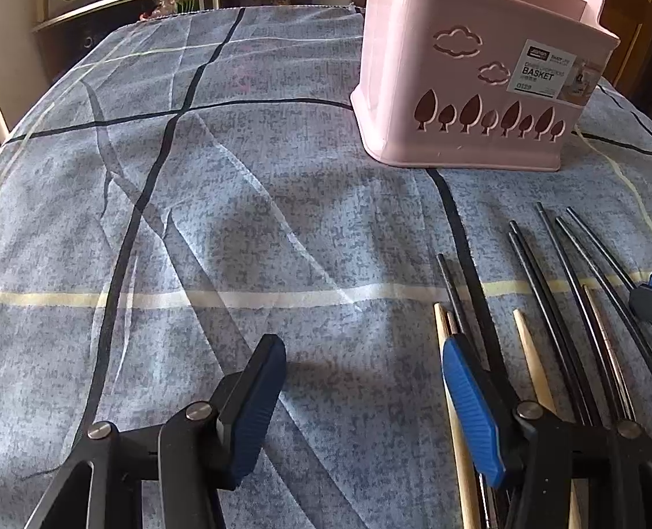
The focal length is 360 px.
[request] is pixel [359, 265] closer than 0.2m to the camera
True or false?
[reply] true
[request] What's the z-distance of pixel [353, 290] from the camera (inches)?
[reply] About 5.7in.
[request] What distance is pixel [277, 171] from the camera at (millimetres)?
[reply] Approximately 183mm.
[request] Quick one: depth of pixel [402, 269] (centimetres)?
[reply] Approximately 15.2cm.
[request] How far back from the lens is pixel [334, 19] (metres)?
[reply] I'd say 0.360m.
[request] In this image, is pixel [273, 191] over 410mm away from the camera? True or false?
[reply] false
